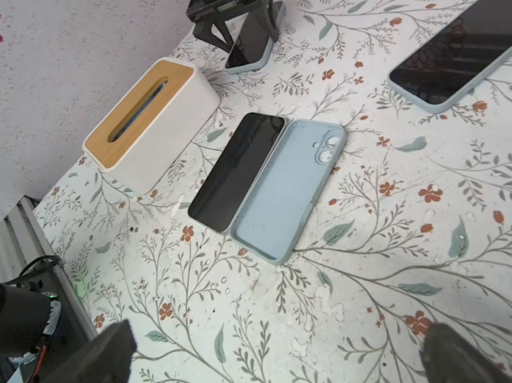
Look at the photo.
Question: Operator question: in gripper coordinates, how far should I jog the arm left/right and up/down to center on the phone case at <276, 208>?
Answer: left by 0.006 m, down by 0.085 m

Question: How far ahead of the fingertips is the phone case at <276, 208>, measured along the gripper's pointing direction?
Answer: 0.202 m

